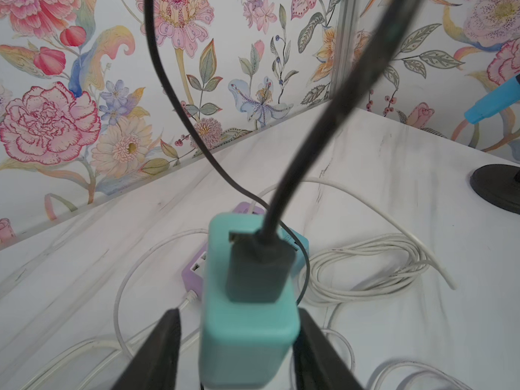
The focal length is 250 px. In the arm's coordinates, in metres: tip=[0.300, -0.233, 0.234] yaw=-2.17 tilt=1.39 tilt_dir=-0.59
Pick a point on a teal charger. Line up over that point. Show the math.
Teal charger: pixel (247, 350)
Going straight down, the gripper lands at: (237, 323)
Offset right in the image ~ 0.005 m
Offset up in the image ~ -0.014 m
Image right, in the arm's axes = (cos(yaw), sin(yaw)) = (cos(-2.17), sin(-2.17)) = (-0.564, -0.826)
Image up, in the arm's axes = (-sin(yaw), cos(yaw)) = (0.826, -0.564)
Move = offset right * image right + offset up * image up = 0.005 * (-0.564, -0.826) + (-0.014) * (0.826, -0.564) = (-0.014, 0.004) m
Goal = tip + move = (0.300, -0.233) + (-0.014, 0.004) = (0.286, -0.229) m
Length of the move = sqrt((-0.014)**2 + 0.004**2) = 0.015 m
Lined up before moving (within 0.02 m)? 0.015 < 0.02, so yes
